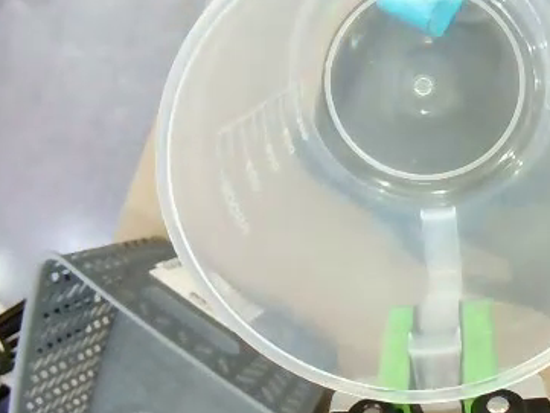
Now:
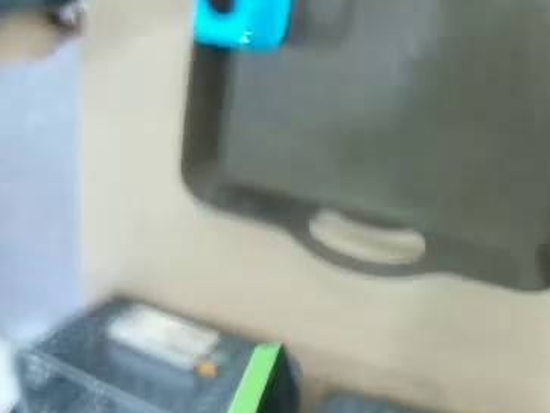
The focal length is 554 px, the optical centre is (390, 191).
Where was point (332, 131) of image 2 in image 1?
hidden
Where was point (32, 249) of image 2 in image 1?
[21, 178]
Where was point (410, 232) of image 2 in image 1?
[504, 262]
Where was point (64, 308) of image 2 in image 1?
[33, 247]
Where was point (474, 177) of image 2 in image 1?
out of view
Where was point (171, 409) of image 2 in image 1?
[217, 370]
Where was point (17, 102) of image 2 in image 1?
[55, 29]
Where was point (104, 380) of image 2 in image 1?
[146, 319]
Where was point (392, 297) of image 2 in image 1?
hidden
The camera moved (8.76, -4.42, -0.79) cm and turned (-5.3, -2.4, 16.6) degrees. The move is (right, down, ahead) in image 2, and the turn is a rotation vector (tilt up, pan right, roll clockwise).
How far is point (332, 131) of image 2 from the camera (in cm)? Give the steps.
Match in image 1: hidden, so can't triangulate
Depth: about 38.2 cm
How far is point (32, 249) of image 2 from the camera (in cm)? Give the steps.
Match in image 1: (21, 178)
Lens distortion: too large to triangulate
Depth: about 166.0 cm
